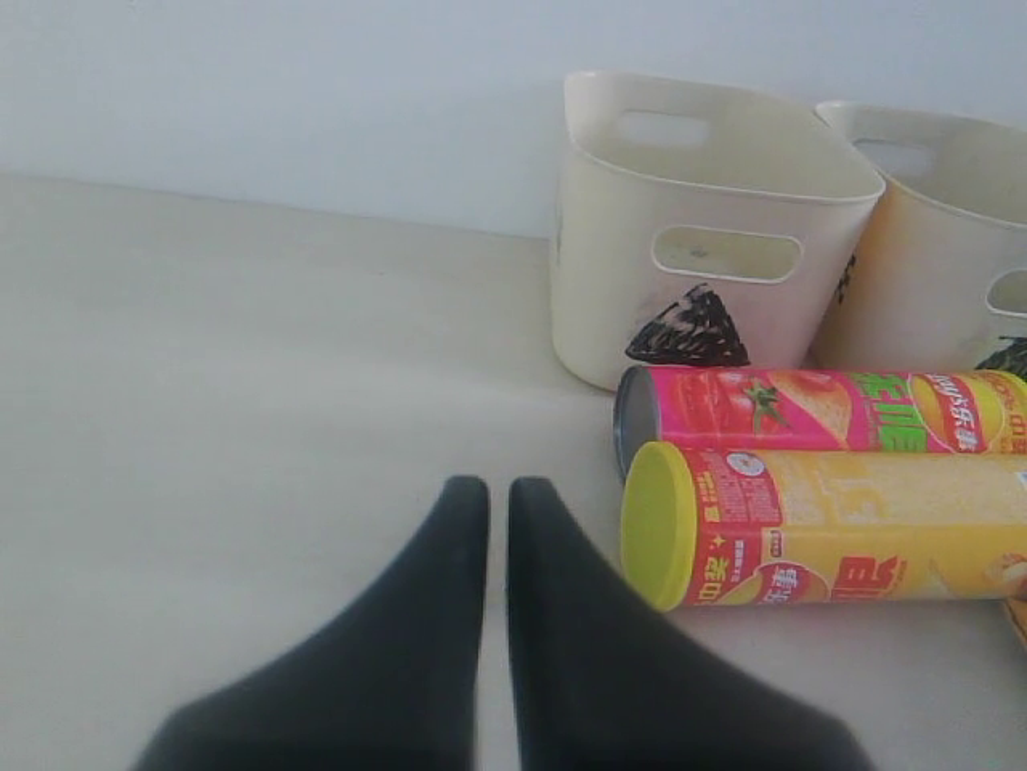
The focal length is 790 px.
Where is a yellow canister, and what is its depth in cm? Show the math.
Location: (722, 526)
Opposite edges: (824, 453), (824, 601)
Apparent span = 601 - 453 = 148 px
Real span ≈ 6.0 cm
Distance from the camera = focal length * real span / apparent span = 790 * 6.0 / 148 = 32.0 cm
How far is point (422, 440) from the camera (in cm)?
42.1
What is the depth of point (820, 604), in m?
0.357
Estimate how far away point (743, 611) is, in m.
0.348
